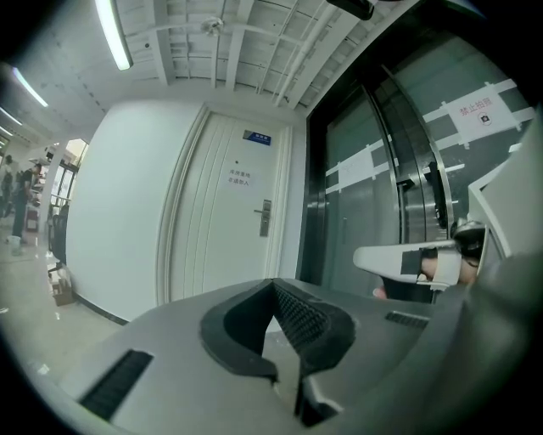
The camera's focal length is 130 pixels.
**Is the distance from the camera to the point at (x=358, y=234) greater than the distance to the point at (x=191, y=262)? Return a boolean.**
false

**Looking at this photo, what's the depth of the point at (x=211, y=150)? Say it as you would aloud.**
one thousand sixty-six millimetres

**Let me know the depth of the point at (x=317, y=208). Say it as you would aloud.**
one thousand one hundred ninety-eight millimetres

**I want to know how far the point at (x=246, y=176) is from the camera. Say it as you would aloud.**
one thousand one hundred forty-five millimetres

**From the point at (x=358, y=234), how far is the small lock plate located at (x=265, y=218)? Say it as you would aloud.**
seven hundred fifty-seven millimetres

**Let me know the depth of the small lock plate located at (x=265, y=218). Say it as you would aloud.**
one thousand one hundred fifty-one millimetres

